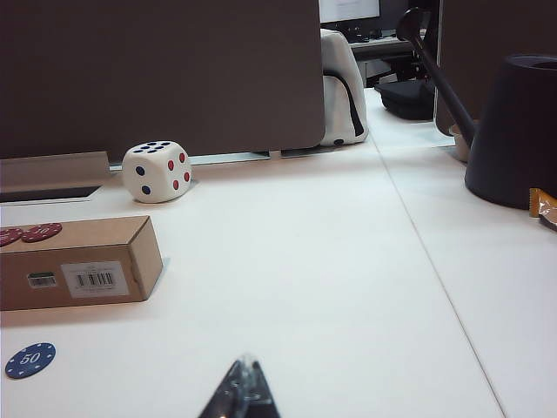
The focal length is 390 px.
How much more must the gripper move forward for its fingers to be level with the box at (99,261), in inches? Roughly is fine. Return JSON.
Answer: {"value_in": 9}
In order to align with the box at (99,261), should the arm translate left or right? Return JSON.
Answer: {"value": "left"}
